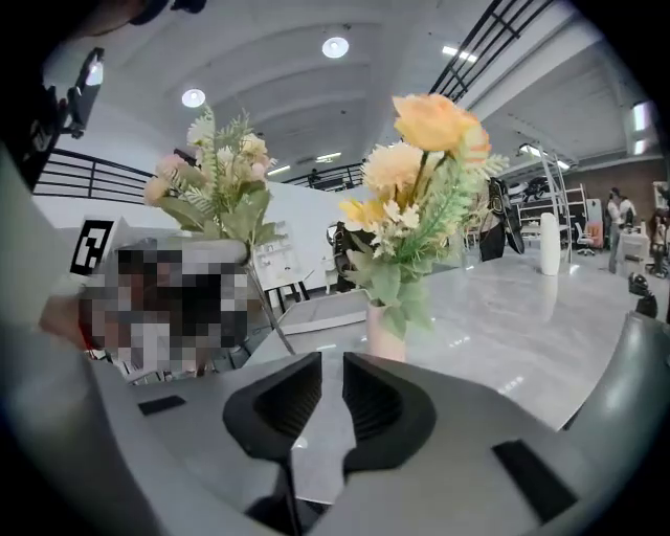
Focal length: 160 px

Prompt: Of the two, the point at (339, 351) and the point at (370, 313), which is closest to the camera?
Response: The point at (370, 313).

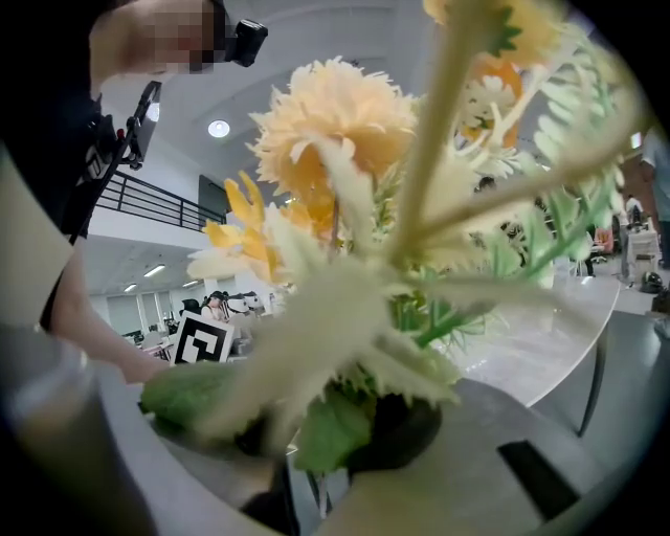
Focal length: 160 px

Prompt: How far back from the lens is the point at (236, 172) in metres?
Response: 4.026 m.

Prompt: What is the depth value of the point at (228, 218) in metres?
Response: 4.223 m.

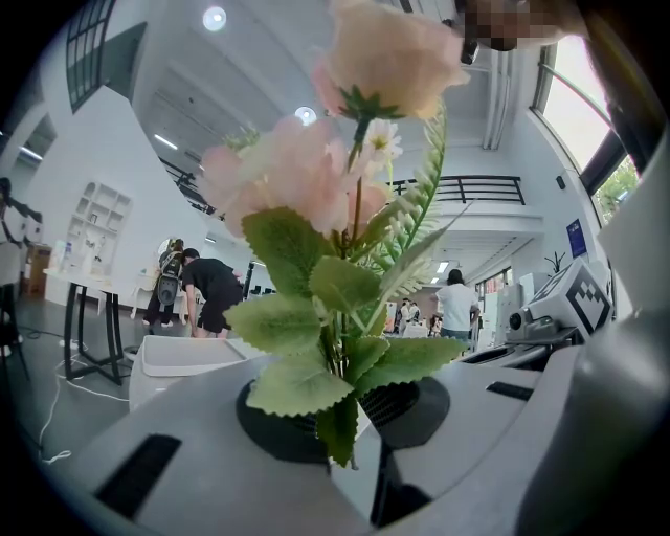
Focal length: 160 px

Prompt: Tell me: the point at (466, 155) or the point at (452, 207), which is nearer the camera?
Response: The point at (452, 207).

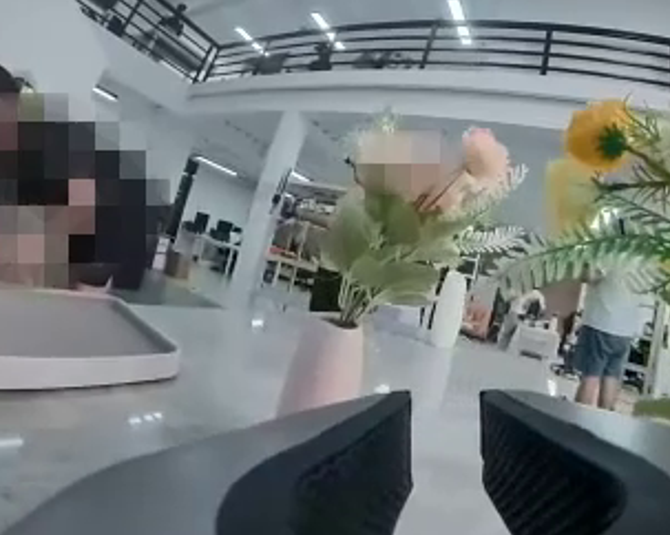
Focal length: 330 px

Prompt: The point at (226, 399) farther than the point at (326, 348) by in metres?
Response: 0.132 m.

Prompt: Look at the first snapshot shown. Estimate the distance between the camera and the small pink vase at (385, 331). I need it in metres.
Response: 0.190 m.

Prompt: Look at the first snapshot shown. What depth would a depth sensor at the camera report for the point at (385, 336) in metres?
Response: 0.191 m.

